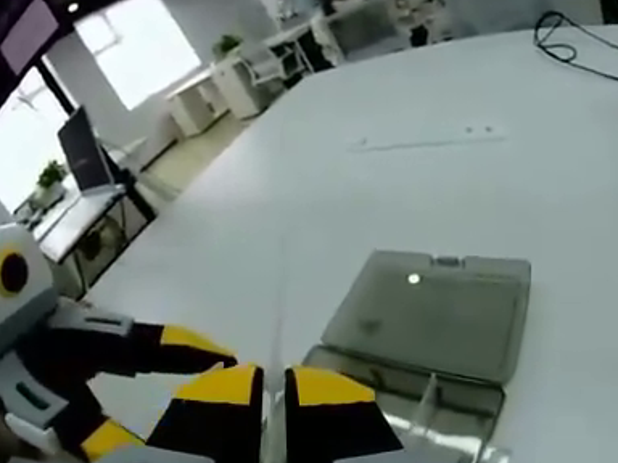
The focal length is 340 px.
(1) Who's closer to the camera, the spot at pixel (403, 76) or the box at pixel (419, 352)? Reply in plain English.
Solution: The box at pixel (419, 352) is the nearer one.
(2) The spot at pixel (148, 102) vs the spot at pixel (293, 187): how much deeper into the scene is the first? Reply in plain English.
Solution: Roughly 3821 mm.
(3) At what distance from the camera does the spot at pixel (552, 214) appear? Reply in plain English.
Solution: The spot at pixel (552, 214) sits about 300 mm away.
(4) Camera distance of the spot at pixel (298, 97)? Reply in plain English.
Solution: Close to 1032 mm.
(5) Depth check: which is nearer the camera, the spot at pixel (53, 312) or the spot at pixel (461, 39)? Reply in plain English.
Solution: The spot at pixel (53, 312) is nearer.
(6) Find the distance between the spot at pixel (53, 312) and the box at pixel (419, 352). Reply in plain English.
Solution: Approximately 266 mm.
